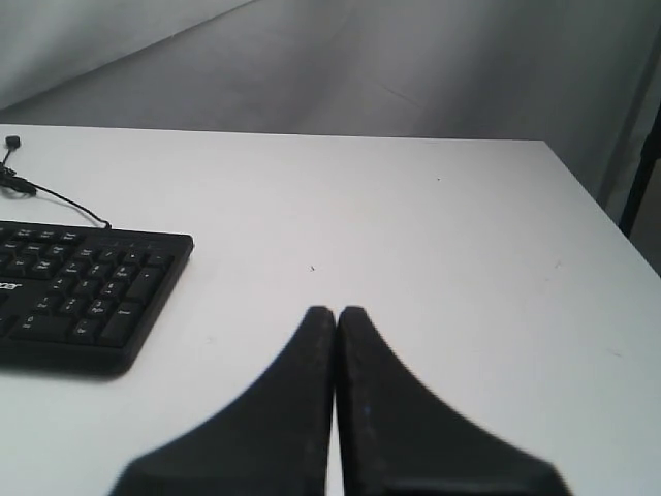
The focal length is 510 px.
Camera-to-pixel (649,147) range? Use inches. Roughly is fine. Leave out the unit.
33
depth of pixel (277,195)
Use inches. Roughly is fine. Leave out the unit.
21
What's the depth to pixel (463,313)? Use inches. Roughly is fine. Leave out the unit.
15
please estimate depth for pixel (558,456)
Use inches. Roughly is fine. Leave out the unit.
12
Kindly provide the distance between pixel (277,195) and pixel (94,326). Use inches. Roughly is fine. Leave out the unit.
10
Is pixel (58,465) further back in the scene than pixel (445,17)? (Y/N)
N
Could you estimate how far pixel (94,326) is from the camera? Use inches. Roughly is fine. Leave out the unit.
13
